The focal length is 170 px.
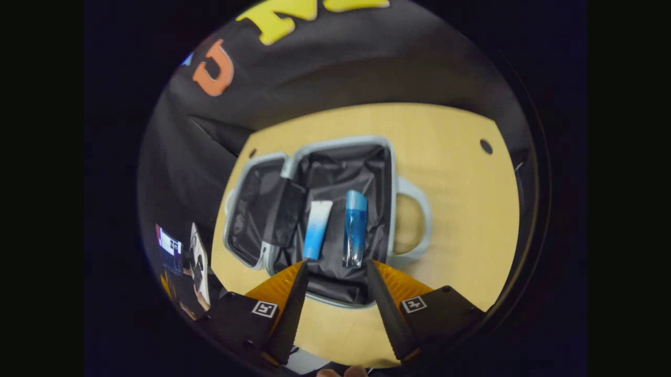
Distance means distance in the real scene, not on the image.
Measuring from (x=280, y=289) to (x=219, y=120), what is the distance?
0.722 m

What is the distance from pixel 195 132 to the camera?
1.580 feet

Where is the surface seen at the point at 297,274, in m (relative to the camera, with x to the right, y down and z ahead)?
(-0.027, 0.062, 0.122)

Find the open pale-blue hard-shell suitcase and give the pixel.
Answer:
[390,178]

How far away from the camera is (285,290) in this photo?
96 millimetres

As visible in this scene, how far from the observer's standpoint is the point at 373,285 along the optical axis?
0.115 m

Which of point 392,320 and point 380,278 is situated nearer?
point 392,320

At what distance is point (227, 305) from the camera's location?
63 mm

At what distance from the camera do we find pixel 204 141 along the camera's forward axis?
1.806 feet

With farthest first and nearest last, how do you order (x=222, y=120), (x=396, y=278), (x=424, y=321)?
(x=222, y=120) → (x=396, y=278) → (x=424, y=321)

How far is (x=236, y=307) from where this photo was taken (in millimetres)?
64

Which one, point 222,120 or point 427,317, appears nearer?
point 427,317

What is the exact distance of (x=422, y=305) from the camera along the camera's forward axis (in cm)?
6.5

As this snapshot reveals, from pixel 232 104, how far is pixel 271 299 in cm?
69.4

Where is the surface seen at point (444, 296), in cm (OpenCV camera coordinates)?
(6.3, 5.8, 6.7)

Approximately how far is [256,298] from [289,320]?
25mm

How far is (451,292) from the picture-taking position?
0.224ft

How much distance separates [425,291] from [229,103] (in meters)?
0.743
